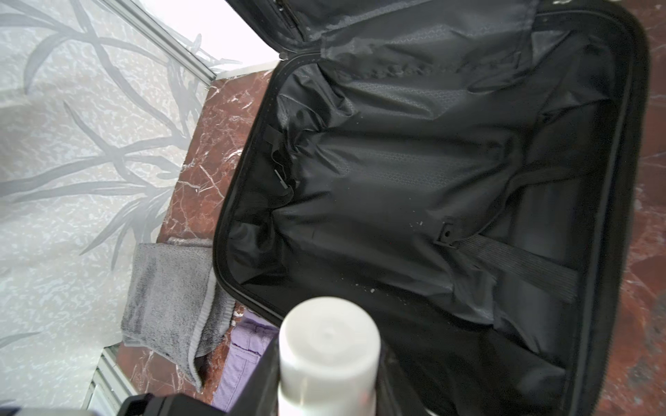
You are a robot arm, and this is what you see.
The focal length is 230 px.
Estimate depth: pixel 101,273.
about 56.6cm
What's the camera's distance to pixel 331,26?
about 30.6cm
How far is it from pixel 369,132 over to pixel 419,301?
about 23.0cm
Determine whether pixel 477,284 is positioned farther from the camera than pixel 499,113. Reply YES or NO.
NO
Is pixel 369,132 more distant from the camera than 70cm? Reply YES or NO.
NO
Compute the norm of the vector from pixel 499,113 to pixel 331,26.
about 22.8cm
